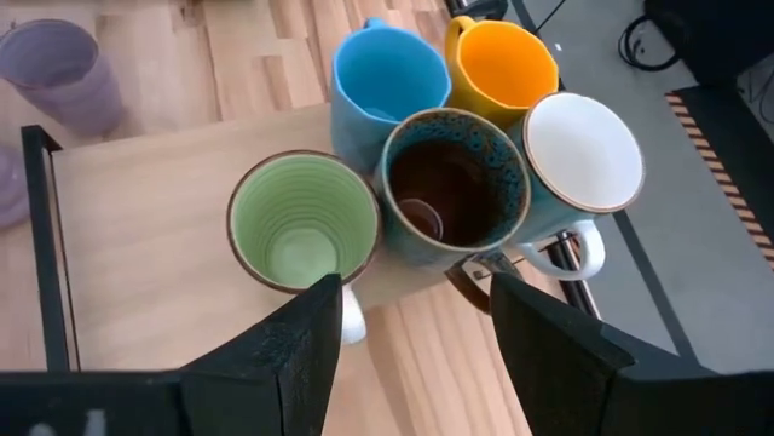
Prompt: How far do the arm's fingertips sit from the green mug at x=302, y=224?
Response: 6 inches.

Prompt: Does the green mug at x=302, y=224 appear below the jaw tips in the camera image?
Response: No.

